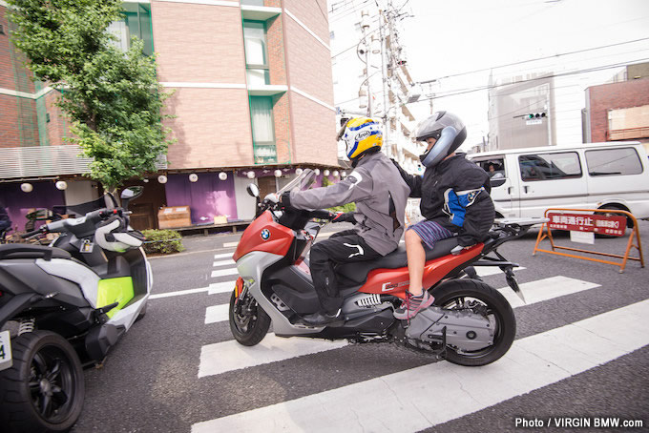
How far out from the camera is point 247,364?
9.12 feet

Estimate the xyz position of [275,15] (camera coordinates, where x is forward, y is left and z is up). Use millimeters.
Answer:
(16281, 2554, 10441)

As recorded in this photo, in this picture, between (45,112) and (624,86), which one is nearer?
(45,112)

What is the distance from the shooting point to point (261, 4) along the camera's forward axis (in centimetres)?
1636

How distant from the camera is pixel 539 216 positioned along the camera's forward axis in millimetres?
7320

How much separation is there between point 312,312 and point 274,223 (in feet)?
2.70

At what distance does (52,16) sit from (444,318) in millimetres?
13221

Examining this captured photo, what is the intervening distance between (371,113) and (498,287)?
11.1 m

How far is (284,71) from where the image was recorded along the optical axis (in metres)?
16.2

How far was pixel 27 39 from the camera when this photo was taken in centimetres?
941

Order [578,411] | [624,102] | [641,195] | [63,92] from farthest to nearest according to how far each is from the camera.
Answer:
1. [624,102]
2. [63,92]
3. [641,195]
4. [578,411]

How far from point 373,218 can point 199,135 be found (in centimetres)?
1430

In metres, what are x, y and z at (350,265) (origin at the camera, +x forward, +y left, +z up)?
(2.55, -0.21, -0.40)

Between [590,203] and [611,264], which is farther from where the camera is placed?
[590,203]

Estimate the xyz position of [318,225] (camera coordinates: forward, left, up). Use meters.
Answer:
(3.09, 0.06, -0.09)

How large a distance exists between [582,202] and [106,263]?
29.9ft

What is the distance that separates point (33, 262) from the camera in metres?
2.13

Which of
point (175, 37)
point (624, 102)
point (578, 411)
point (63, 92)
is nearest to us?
point (578, 411)

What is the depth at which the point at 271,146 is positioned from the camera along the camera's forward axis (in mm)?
16906

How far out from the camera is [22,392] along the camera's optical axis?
68.4 inches

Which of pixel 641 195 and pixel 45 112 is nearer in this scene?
pixel 641 195

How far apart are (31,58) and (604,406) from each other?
1485 centimetres

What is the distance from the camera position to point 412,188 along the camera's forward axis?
2998mm
